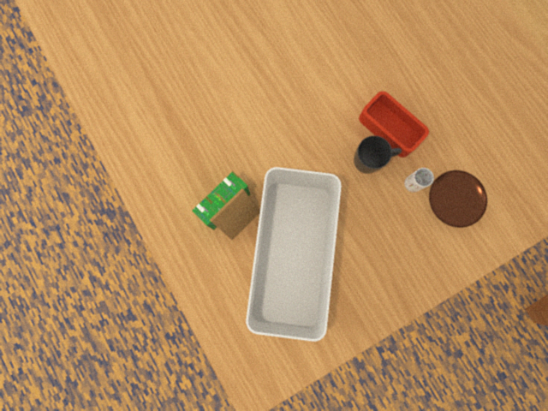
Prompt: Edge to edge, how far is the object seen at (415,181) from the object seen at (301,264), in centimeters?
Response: 19

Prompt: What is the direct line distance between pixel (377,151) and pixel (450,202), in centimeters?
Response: 22

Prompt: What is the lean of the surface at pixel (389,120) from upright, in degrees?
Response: 90

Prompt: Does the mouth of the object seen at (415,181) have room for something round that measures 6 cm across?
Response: No

